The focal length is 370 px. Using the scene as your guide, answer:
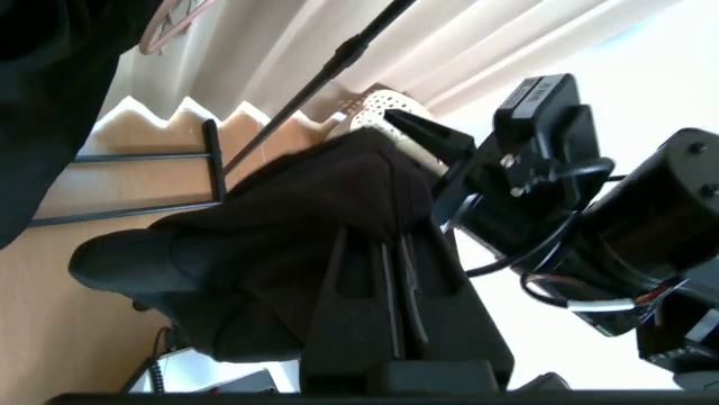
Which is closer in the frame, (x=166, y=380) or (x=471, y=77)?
(x=166, y=380)

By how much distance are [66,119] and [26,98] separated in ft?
0.335

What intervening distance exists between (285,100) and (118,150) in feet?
1.731

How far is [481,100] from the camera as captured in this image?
1529 millimetres

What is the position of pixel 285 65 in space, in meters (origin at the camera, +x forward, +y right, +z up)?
(1.092, -0.208, 0.405)

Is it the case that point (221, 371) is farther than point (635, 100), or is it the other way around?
point (635, 100)

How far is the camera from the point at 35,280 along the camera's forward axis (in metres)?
0.920

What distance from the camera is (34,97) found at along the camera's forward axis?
1.146ft

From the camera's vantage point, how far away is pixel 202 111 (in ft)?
4.045

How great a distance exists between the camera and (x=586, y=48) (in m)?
1.200

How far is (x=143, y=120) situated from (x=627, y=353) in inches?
68.85

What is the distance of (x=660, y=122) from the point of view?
109.9 centimetres

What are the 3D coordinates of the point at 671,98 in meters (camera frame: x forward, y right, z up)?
(1.074, 0.933, 0.305)

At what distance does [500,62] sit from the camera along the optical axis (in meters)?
1.211

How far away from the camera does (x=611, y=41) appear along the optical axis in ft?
3.861

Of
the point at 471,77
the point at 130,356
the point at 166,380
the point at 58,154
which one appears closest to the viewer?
the point at 58,154

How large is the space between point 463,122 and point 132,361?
149.6cm

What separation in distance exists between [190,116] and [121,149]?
236 mm

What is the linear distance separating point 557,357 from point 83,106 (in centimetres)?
161.3

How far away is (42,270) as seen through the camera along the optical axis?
93.1 centimetres

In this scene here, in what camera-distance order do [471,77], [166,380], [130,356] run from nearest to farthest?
[166,380] < [130,356] < [471,77]

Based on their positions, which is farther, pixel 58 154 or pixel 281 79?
pixel 281 79

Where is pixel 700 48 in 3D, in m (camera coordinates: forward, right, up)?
(1.021, 0.965, 0.427)
